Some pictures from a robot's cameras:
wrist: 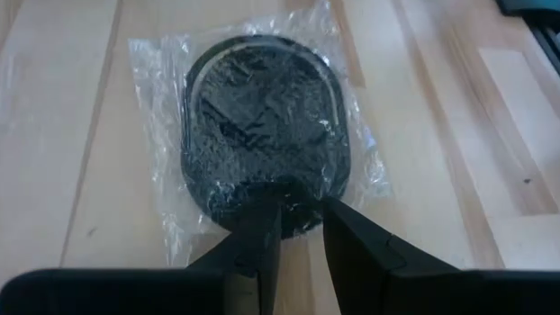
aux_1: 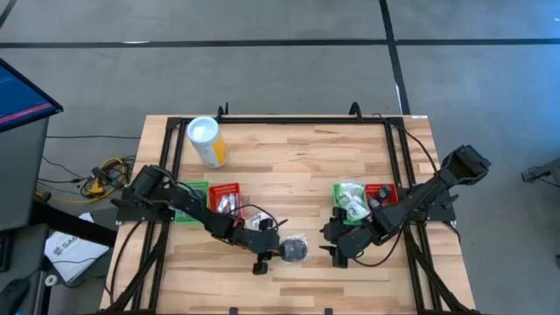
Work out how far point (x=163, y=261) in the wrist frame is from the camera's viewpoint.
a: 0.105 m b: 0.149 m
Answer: a
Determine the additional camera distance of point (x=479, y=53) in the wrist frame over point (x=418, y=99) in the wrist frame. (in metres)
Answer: 0.028 m
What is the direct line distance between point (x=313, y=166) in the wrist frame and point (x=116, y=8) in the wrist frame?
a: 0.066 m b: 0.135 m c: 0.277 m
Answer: b
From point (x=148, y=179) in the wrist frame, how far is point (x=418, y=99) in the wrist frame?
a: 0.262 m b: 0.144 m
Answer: b
